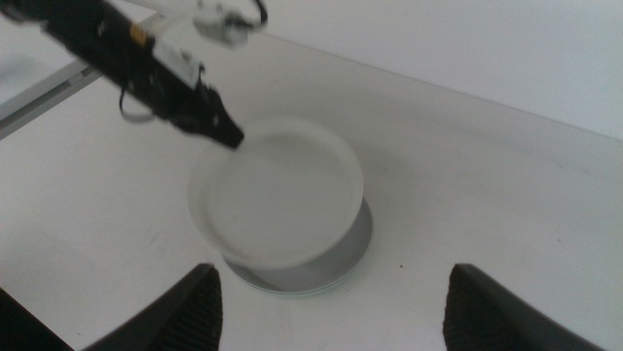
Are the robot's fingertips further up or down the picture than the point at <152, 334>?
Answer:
up
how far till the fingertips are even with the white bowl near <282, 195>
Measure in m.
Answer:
roughly 0.35 m
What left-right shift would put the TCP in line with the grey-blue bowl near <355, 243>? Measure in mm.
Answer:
right: 43 mm
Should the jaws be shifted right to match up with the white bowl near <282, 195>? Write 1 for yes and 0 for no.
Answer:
0
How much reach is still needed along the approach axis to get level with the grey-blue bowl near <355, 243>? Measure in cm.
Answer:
roughly 36 cm
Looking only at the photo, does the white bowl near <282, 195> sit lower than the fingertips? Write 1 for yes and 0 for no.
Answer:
0
